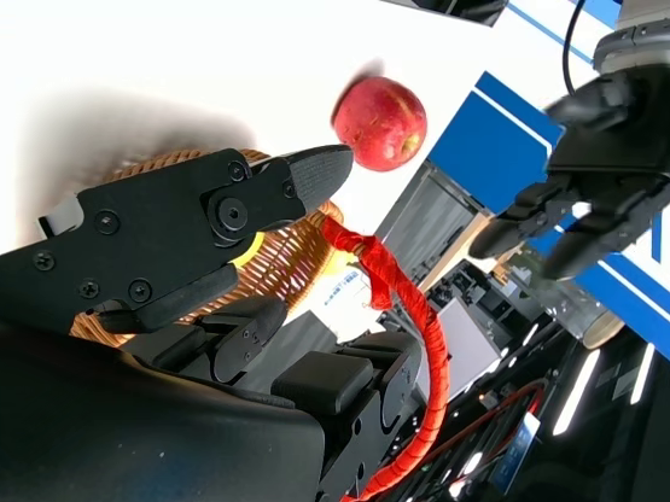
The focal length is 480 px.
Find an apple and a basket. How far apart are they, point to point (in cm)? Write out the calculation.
Apple: pixel (382, 121), depth ≈ 39.0 cm
Basket: pixel (284, 266), depth ≈ 35.6 cm
Offset across the image ≈ 14.3 cm
Depth offset = 39.0 − 35.6 = 3.4 cm
Total distance = √(offset across the image² + depth offset²) = √(14.3² + 3.4²) = 14.7 cm
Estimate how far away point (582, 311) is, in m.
1.54
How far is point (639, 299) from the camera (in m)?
1.11
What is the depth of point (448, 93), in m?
0.62
